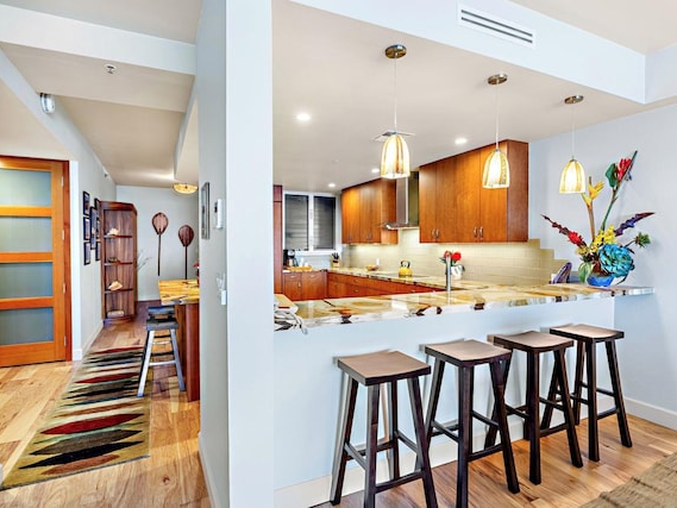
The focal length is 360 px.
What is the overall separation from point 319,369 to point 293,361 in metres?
0.15

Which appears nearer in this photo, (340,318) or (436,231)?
(340,318)

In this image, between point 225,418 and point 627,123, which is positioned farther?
point 627,123

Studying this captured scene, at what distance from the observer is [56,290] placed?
3.79 meters

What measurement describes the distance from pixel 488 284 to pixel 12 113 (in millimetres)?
4312

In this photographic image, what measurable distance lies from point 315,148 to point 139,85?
174 cm

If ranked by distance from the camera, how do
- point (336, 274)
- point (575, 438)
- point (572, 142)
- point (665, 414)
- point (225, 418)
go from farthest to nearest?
point (336, 274)
point (572, 142)
point (665, 414)
point (575, 438)
point (225, 418)

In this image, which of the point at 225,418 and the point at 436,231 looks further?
the point at 436,231

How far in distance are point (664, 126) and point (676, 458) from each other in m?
2.22

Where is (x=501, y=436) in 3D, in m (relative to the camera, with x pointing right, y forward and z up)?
(0.85, 1.90, -0.95)

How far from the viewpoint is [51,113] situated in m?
2.85

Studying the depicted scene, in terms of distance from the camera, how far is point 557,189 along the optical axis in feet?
10.8

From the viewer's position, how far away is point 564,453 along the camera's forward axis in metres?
2.29

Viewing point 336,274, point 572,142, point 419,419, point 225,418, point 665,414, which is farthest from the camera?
point 336,274

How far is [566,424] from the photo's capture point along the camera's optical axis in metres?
2.15

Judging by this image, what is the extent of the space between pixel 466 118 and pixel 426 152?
3.32ft

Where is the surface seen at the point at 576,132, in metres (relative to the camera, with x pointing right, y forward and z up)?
(2.05, 3.14, 1.05)

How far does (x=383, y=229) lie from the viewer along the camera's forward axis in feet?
18.1

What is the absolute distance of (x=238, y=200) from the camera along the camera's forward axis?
1.32 m

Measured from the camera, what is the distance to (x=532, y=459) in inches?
79.1

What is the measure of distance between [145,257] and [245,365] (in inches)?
271

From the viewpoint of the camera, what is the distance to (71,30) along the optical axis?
197cm

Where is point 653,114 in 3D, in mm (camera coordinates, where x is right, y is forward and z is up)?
(2307, 2682, 1019)
